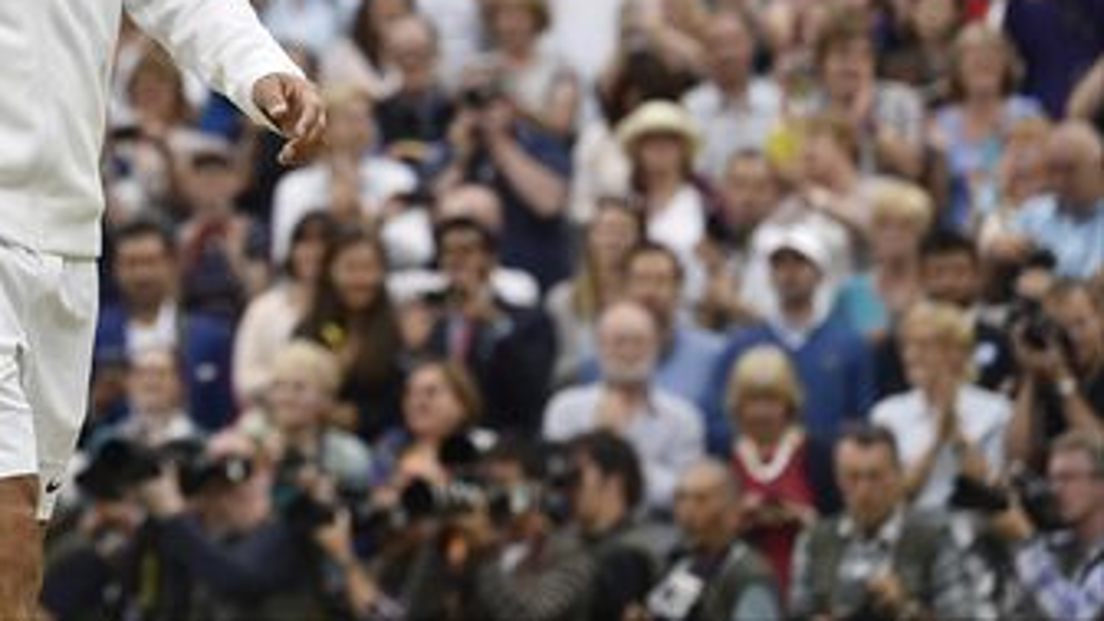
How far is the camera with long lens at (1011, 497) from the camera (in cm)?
1257.8
